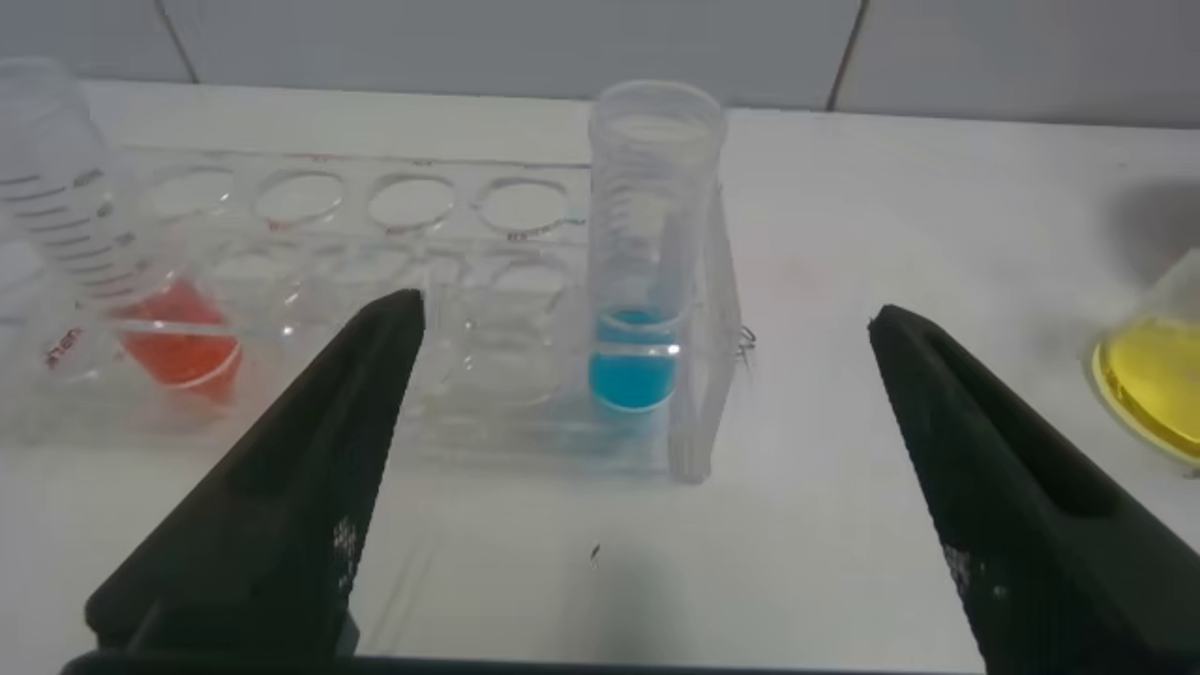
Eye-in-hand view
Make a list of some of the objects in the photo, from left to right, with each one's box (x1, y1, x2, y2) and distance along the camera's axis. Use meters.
- tube with red liquid: [0, 58, 242, 403], 0.142 m
- tube with blue liquid: [587, 81, 726, 412], 0.135 m
- container with yellow liquid: [1093, 249, 1200, 469], 0.239 m

